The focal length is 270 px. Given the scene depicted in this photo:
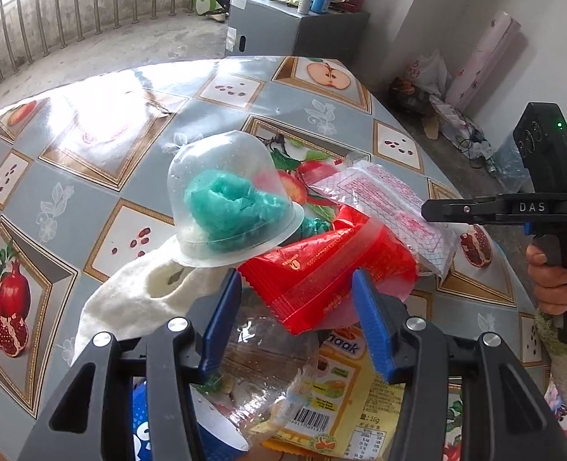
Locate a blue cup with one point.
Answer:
(217, 440)

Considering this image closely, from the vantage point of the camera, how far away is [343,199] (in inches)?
8.01

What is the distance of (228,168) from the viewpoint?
0.471 feet

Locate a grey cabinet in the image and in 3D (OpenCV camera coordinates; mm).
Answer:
(292, 28), at (21, -668, 703)

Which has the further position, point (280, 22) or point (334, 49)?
point (334, 49)

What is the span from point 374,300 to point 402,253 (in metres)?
0.061

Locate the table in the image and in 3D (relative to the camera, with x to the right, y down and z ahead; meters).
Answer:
[79, 141], at (-0.216, -0.087, 0.208)

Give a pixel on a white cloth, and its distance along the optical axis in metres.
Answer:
[131,302], 0.137 metres

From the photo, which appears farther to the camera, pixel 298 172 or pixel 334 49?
pixel 334 49

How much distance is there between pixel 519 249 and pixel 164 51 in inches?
83.91

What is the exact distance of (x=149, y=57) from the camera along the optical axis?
3.563 ft

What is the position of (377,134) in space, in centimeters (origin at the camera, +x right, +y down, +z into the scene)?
(11.2, -11.3, 28.9)

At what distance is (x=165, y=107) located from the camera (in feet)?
0.814

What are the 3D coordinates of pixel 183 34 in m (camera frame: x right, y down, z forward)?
(-0.655, -1.207, 1.258)

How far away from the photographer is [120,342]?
7.2 cm

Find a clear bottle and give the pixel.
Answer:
(266, 358)

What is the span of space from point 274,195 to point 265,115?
0.152 meters

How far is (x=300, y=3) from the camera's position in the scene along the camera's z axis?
2.136 ft

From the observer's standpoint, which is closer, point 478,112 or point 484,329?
point 484,329

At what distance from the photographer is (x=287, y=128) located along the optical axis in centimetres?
26.3

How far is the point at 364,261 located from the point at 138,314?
0.131 meters

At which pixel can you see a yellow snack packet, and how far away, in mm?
(340, 410), 134 mm

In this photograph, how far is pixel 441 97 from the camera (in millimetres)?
1223
